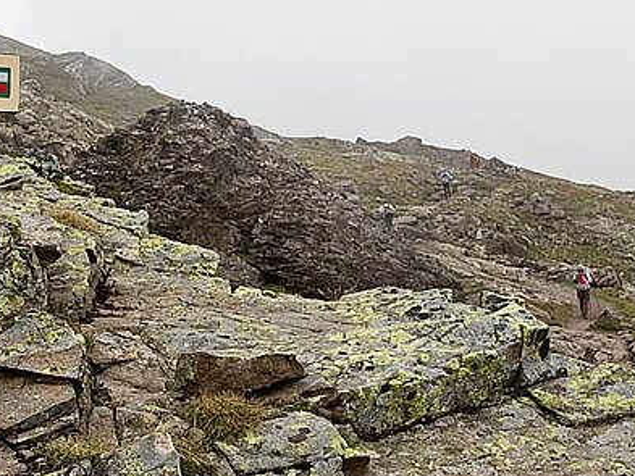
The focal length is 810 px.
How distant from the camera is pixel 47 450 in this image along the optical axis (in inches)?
340

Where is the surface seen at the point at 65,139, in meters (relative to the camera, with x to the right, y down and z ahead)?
(-10.71, -4.18, 33.93)

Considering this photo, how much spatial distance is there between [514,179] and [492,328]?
5392cm

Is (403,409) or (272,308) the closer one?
(403,409)

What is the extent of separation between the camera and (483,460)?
10.6 m

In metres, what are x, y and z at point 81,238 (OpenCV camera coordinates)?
(-4.21, -0.01, 14.40)

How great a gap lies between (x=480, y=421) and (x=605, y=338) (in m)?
18.3

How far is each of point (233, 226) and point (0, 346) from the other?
41.9 feet

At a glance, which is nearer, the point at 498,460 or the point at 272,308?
the point at 498,460

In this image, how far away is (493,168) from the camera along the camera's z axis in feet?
228

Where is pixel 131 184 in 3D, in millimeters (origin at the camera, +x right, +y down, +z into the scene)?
(-5707, -1642, 24698)

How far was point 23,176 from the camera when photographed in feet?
56.9

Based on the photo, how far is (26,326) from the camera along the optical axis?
10632 millimetres

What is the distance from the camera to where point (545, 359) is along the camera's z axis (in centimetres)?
1311

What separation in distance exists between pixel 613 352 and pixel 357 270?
29.6ft

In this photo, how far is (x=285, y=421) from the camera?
9910mm

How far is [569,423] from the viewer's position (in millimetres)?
11771

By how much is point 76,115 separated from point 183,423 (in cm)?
3489

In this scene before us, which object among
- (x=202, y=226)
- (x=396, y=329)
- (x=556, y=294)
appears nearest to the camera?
(x=396, y=329)

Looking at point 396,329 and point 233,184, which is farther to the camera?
point 233,184

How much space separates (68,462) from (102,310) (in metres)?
5.10

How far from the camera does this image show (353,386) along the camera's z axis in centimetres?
1100

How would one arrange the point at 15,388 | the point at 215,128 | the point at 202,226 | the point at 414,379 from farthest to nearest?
the point at 215,128 > the point at 202,226 > the point at 414,379 > the point at 15,388
